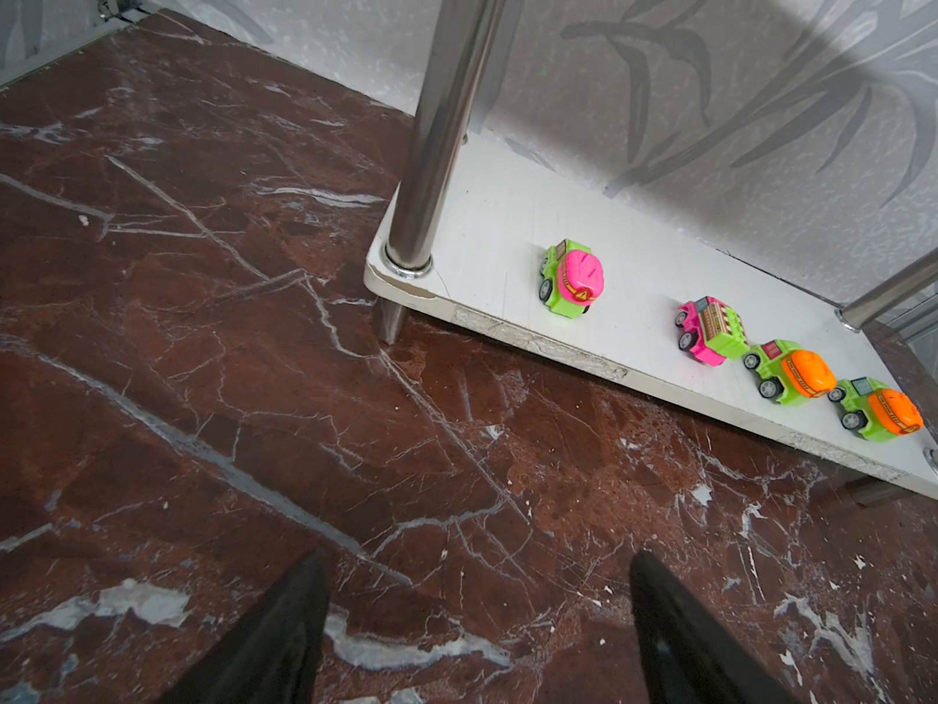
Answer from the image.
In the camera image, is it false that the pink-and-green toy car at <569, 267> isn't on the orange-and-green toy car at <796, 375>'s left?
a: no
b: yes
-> b
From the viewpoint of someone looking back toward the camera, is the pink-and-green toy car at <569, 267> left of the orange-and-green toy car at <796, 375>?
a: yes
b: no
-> b
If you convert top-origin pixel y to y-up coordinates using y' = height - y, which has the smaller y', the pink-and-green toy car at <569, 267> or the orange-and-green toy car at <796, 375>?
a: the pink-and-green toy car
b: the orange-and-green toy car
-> b
